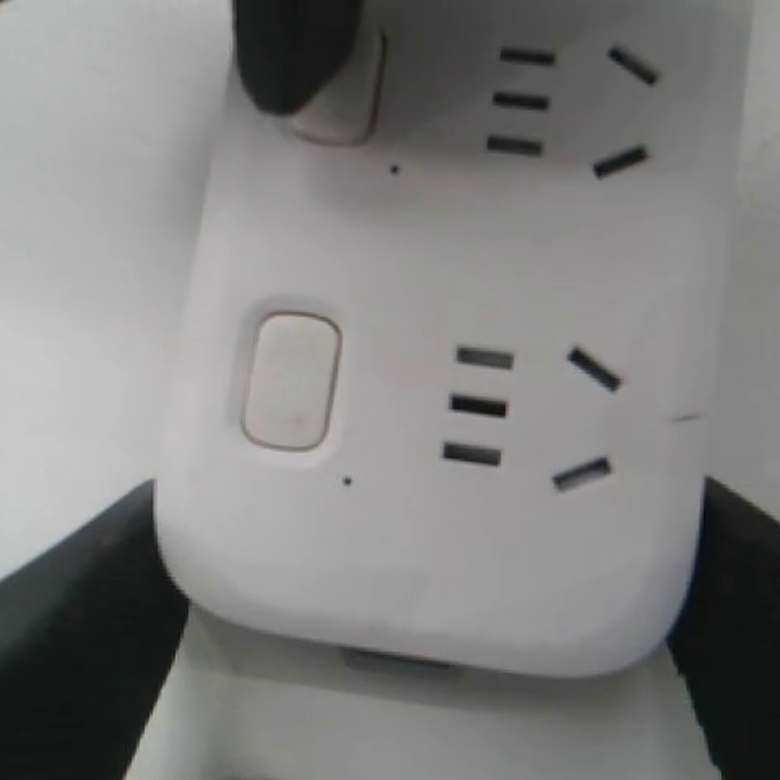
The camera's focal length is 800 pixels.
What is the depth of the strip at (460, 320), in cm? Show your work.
Real size ≈ 6.7 cm
Edge pixels: (191, 293), (715, 347)
Size in the image = √((715 - 191)² + (347 - 293)²) = 527 px
Distance = focal length × real size / size in the image = 800 × 6.7 / 527 = 10.2 cm
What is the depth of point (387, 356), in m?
0.10
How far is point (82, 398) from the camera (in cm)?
13.3
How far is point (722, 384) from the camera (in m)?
0.13
